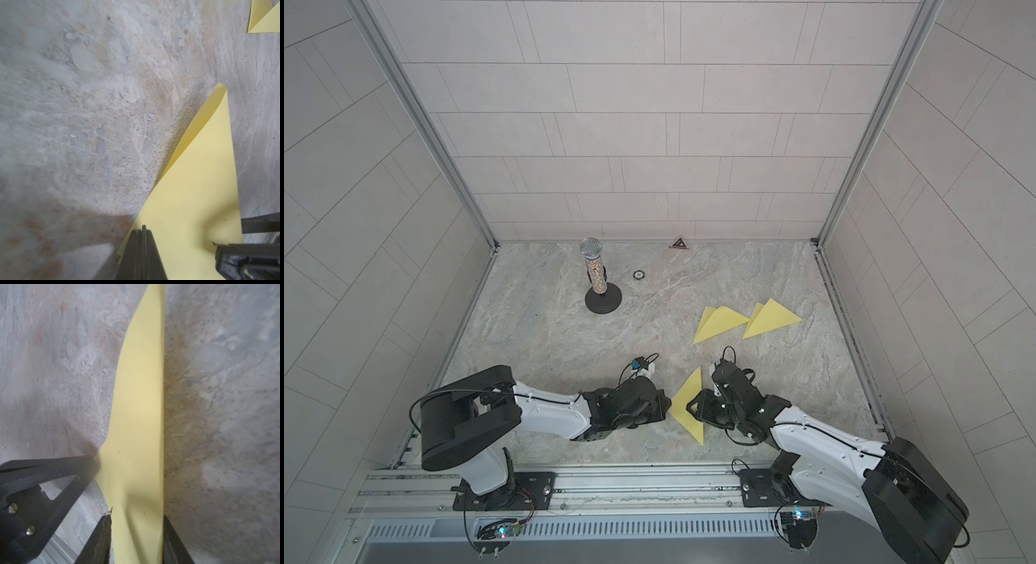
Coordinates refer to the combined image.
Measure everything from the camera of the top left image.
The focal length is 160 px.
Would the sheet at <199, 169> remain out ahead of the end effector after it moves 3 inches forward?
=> No
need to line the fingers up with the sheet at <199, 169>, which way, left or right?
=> Right
